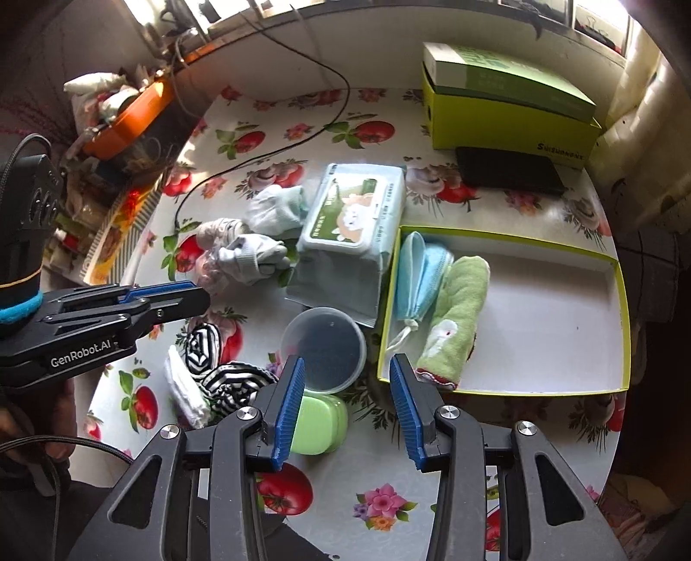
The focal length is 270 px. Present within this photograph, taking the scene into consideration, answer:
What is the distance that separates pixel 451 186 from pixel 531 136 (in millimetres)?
161

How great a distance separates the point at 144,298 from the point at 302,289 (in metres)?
0.156

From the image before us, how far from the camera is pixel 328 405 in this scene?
0.190 metres

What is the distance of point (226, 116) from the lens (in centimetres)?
44.3

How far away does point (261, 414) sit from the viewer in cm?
7.6

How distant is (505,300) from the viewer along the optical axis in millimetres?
237

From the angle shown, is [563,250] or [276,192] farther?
[276,192]

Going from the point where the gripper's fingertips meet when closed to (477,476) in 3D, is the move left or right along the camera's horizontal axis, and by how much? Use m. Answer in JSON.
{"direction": "right", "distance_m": 0.032}

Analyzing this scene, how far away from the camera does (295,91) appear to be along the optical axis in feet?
1.466

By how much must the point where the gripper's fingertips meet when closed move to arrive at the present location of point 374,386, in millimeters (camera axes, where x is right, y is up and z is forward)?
(27, -53, 113)

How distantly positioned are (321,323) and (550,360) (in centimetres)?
23.1

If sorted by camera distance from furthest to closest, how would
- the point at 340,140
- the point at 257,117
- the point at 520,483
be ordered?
1. the point at 257,117
2. the point at 340,140
3. the point at 520,483

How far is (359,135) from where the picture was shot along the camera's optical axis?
37.6cm

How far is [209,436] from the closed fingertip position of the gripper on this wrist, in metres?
0.077

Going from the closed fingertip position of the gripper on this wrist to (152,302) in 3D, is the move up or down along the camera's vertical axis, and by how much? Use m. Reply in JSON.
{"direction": "up", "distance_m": 0.031}

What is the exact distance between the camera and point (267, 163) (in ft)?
1.297

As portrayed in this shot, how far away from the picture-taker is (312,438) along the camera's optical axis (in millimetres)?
180

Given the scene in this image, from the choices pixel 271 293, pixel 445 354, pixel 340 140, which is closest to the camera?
pixel 445 354

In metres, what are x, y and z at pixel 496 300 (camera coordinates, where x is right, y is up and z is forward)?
(0.154, -0.007, 0.240)

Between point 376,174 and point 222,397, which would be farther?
point 376,174

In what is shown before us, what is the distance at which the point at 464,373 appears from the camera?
22.5 centimetres

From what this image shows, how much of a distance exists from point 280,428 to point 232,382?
0.655ft

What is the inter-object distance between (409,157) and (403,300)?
0.748 ft

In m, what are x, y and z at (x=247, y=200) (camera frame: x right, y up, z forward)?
(-0.150, 0.144, 0.371)

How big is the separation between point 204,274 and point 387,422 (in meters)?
0.272

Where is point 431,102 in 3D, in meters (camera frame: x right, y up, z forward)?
(0.116, 0.258, 0.278)

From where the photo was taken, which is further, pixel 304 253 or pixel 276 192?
pixel 276 192
